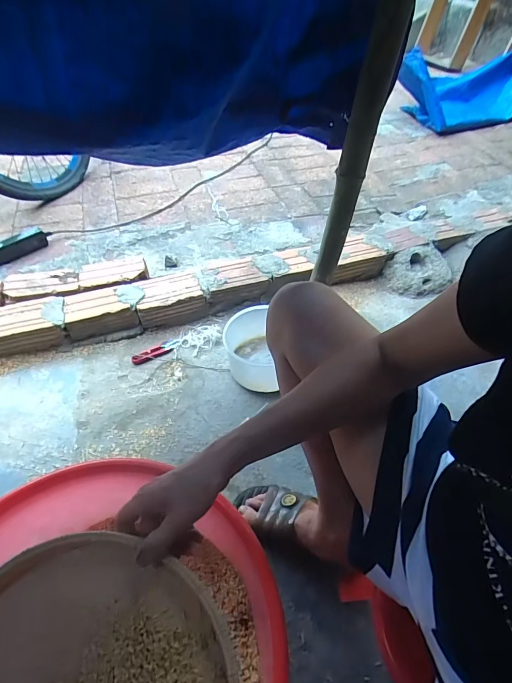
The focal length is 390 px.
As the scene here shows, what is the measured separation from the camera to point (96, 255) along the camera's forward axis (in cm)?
116.7

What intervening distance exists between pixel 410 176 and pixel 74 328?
4.479 feet

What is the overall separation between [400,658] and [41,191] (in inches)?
59.62

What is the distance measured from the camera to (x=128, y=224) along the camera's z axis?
1257mm

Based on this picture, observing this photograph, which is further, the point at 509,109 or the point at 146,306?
the point at 509,109

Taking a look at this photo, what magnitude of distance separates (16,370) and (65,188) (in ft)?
2.686

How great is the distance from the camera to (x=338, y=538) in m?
0.565

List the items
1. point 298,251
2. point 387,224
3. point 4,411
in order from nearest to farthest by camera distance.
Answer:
point 4,411
point 298,251
point 387,224

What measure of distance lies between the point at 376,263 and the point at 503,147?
48.41 inches

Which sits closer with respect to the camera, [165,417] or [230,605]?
[230,605]

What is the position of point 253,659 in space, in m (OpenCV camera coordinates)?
(-0.004, 0.406, 0.493)

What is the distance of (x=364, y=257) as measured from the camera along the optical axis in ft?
3.498

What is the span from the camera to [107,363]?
905 mm

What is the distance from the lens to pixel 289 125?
2.498 ft

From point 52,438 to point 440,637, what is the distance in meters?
0.717

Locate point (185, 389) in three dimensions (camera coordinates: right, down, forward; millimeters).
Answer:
(-155, 107, 857)

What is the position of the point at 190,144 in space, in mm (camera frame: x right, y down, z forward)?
(-103, -306, 602)

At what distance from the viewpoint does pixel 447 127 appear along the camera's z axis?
6.132 feet

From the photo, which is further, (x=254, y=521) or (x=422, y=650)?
(x=254, y=521)

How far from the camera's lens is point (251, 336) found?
0.914 metres

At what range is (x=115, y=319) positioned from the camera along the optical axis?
93.3 cm

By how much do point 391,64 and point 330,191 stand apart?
78.2cm

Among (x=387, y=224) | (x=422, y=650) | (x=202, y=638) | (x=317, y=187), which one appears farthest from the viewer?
(x=317, y=187)
